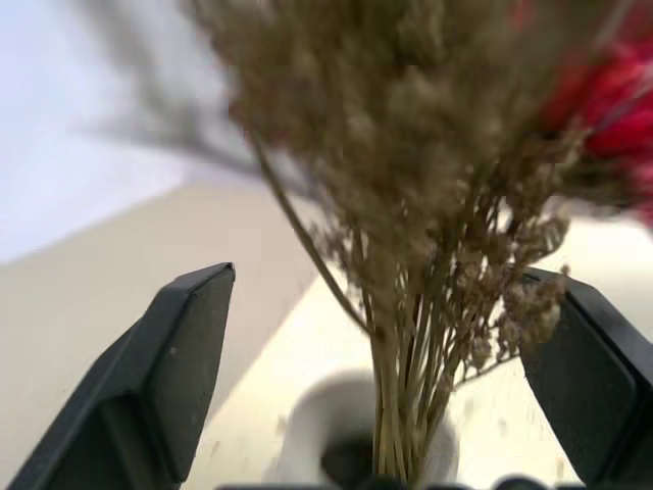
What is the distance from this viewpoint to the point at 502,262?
0.246 feet

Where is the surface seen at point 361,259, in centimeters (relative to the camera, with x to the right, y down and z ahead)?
(0.7, 0.3, 8.3)

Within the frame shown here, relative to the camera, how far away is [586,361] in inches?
2.86

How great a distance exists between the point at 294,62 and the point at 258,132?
0.047 feet

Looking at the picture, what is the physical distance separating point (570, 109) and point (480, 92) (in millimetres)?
15

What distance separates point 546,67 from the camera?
2.36 inches

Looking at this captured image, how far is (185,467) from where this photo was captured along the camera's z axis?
7.1cm

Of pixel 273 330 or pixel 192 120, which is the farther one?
pixel 192 120

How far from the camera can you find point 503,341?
0.081 m

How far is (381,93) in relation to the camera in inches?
2.61

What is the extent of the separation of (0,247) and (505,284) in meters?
0.610

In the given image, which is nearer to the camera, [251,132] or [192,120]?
[251,132]

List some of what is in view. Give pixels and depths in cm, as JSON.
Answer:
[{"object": "stems", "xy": [403, 409], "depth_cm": 9.5}]

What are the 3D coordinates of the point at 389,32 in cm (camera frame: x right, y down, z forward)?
(1.0, -3.4, 6.3)

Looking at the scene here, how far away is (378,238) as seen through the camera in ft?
0.257

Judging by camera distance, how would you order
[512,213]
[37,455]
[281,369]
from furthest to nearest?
1. [281,369]
2. [512,213]
3. [37,455]

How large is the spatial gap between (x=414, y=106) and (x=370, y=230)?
0.024 m

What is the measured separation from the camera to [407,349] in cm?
9.0
